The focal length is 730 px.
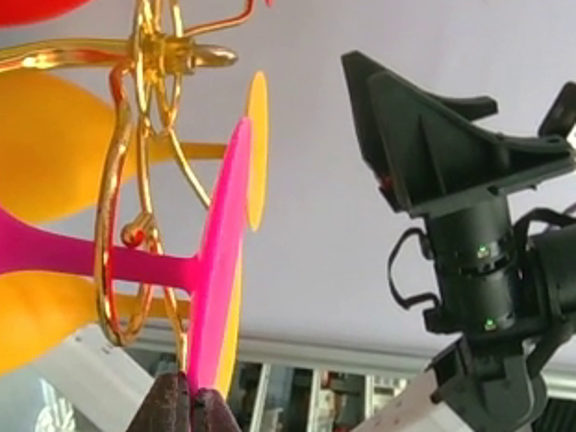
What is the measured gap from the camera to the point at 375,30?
2.498 feet

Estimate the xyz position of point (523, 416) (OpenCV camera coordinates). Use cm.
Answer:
(16.9, 14.5, 53.5)

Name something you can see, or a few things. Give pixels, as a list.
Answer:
- gold wire (141, 45)

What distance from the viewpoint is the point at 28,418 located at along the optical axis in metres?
0.938

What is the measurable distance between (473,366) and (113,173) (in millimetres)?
426

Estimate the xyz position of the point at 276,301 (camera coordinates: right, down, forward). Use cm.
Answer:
(-1.6, 11.0, 93.2)

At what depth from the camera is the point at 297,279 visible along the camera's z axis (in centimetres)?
91.3

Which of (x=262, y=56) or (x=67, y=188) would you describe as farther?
(x=262, y=56)

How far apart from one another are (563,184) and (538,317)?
34.5cm

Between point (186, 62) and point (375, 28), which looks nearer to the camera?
point (186, 62)

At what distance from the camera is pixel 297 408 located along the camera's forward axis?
14.942ft

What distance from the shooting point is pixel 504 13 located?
743mm

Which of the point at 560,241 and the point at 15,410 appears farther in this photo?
the point at 15,410

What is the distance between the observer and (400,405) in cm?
57.8

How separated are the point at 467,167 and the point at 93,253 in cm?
33.9

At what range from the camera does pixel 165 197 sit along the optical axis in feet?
2.892

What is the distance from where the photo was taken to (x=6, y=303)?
0.258 meters

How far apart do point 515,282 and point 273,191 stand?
15.51 inches
